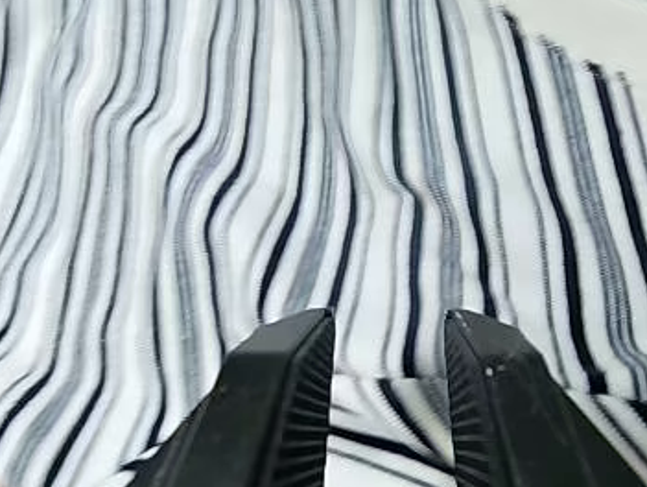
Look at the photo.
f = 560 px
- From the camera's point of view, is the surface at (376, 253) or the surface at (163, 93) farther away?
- The surface at (163, 93), by depth.
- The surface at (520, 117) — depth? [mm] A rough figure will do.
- The depth is 144 mm.
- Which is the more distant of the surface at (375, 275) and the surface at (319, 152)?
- I'd go with the surface at (319, 152).
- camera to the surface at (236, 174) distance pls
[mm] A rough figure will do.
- That's 174 mm.
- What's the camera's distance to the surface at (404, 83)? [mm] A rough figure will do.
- The camera is 163 mm from the surface at (404, 83).
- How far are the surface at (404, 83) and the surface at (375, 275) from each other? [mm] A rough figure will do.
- Around 59 mm.
